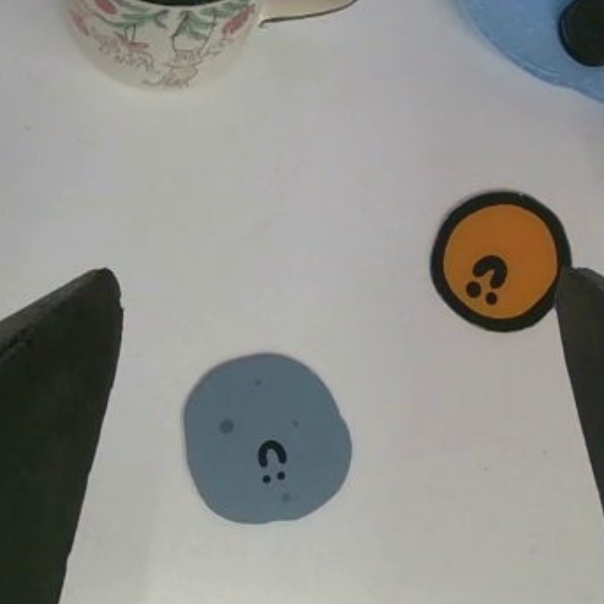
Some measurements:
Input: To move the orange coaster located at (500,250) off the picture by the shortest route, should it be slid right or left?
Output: right
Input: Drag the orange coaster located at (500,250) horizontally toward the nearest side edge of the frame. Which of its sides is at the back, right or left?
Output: left
